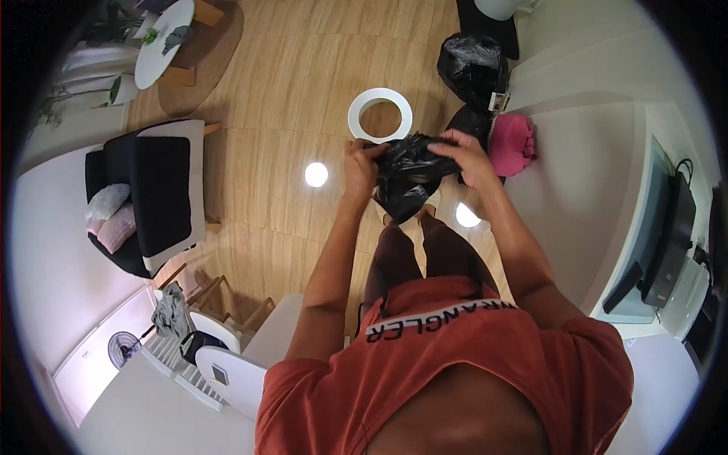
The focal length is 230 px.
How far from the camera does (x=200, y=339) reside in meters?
1.199

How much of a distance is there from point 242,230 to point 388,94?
1192mm

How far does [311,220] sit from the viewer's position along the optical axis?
126.1cm

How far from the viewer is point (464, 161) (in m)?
0.336

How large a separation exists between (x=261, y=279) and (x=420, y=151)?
4.729 feet

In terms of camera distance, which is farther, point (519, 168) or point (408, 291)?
point (519, 168)

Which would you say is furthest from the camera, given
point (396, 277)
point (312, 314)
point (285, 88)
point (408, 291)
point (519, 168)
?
point (285, 88)

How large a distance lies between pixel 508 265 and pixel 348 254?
0.270 m

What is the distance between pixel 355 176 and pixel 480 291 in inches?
12.44

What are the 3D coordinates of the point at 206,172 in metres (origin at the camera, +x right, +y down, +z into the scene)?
(-1.089, -0.456, 1.222)

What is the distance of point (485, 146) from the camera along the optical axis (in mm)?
859

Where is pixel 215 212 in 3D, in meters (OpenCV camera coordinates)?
(-1.048, -0.189, 1.324)

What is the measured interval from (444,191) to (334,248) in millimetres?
879

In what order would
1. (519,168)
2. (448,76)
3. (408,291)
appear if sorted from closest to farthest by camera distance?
(408,291) < (519,168) < (448,76)

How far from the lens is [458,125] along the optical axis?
853 mm

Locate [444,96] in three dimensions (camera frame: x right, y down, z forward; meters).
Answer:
(0.360, -0.695, 0.928)

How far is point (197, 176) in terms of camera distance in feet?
3.366

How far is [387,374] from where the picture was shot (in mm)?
182

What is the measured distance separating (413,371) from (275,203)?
127.2 centimetres

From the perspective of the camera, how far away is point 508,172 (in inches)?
28.05

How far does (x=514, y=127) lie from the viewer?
65.0 centimetres

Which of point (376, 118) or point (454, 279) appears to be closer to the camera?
point (454, 279)

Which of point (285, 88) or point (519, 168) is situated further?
point (285, 88)
